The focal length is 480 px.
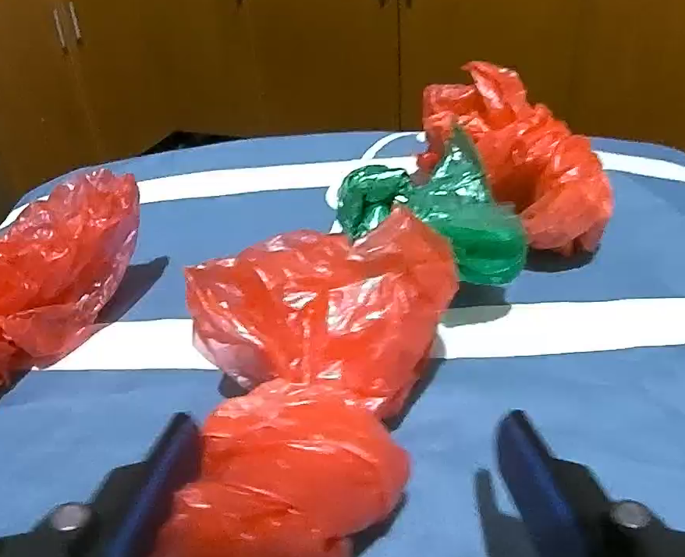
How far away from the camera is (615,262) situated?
0.21m

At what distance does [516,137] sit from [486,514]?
0.511 ft

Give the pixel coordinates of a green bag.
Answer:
(448, 220)

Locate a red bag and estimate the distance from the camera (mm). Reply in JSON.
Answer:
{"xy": [276, 516], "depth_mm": 86}

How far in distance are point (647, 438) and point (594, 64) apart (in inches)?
34.50

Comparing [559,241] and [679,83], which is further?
[679,83]

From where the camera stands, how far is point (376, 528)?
13.4cm

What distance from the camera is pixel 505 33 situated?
2.700 ft

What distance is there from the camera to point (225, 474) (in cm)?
9.6

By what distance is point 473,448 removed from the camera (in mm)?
152

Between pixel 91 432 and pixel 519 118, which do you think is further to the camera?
pixel 519 118

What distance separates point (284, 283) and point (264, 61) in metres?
1.14

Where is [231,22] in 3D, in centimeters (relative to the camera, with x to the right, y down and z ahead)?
(-28.3, -65.3, 107.3)

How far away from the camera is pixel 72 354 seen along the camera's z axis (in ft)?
0.65

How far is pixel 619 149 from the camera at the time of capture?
0.971ft

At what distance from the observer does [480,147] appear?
206 mm

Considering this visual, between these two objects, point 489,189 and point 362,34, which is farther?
point 362,34

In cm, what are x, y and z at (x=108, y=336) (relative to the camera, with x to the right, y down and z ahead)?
(-11.0, 2.6, 20.4)

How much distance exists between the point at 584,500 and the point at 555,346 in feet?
0.37
